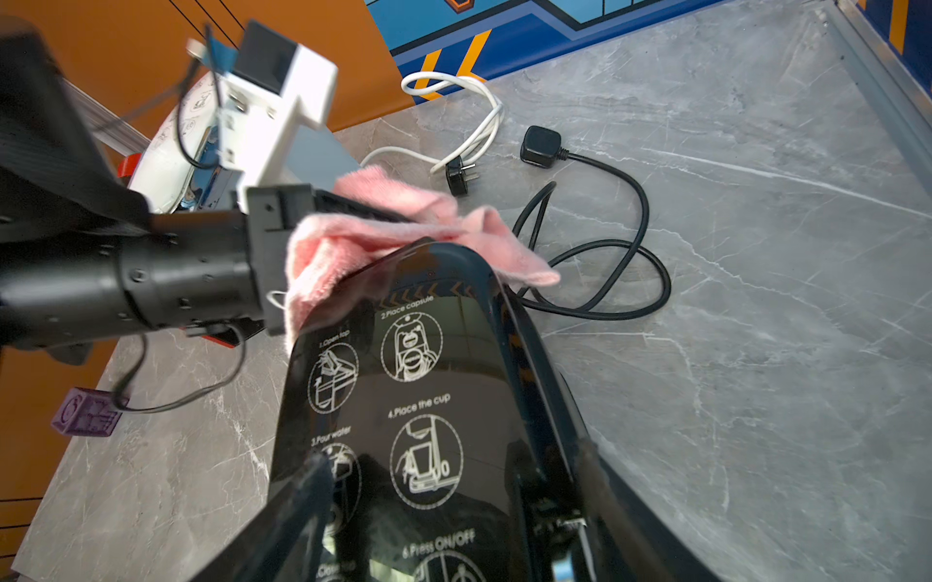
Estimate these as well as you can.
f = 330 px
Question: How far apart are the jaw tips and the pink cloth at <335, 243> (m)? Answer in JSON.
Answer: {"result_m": 0.100}

